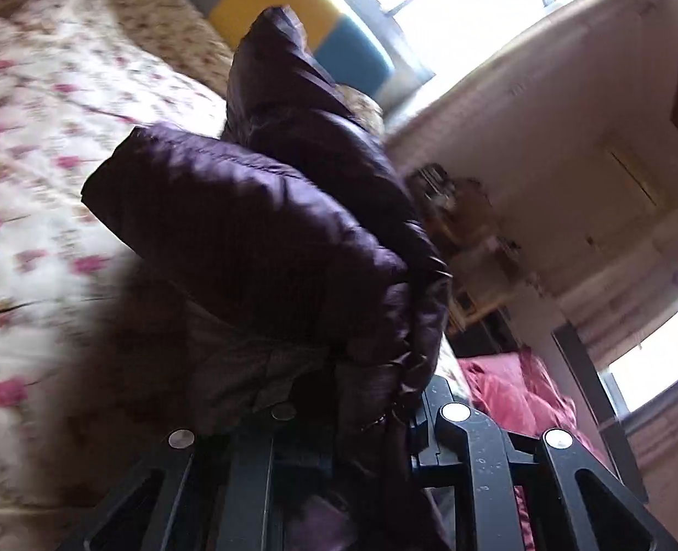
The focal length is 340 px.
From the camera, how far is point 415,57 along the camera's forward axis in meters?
1.433

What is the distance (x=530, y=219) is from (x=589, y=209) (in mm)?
593

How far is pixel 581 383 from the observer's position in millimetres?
2134

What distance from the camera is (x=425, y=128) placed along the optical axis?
1.543 m

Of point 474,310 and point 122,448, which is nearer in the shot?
point 122,448

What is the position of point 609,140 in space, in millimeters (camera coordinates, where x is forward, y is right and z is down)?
(2205, 2490, -1261)

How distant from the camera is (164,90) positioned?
1.689 ft

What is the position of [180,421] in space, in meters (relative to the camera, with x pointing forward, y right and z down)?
(0.191, -0.107, 0.096)

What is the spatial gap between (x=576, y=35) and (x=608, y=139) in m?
1.642

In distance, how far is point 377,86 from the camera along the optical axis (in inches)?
48.92

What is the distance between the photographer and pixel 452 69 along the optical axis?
1.423 m

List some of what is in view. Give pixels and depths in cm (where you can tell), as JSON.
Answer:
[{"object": "purple puffer jacket", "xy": [283, 228], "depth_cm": 8.8}, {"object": "floral bedspread", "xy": [14, 162]}]

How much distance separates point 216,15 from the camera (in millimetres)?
734

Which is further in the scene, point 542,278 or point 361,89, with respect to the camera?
point 542,278

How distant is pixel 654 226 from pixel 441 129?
224.1 centimetres

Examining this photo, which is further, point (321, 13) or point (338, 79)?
point (338, 79)

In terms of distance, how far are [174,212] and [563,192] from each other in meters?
3.276

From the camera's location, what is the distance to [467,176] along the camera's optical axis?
7.541 feet
